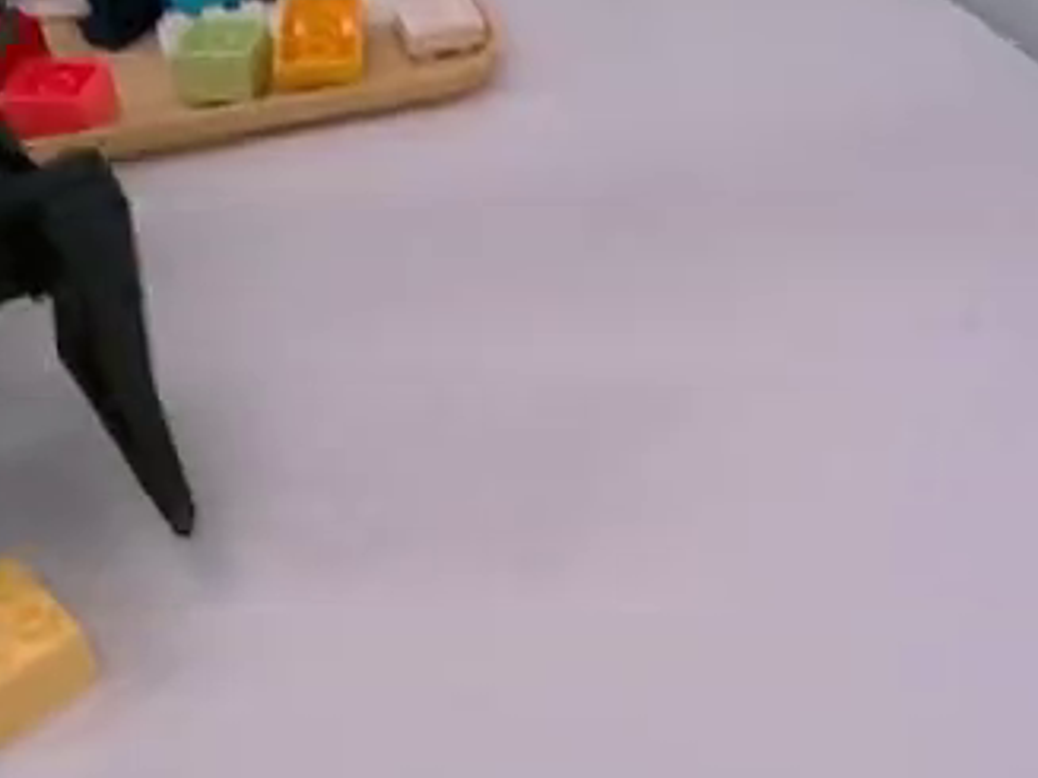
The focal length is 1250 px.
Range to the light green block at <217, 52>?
47.3 centimetres
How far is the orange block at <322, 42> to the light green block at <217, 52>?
4.0 centimetres
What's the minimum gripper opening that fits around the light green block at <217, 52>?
4.0 centimetres
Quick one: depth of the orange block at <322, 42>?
48.0 centimetres
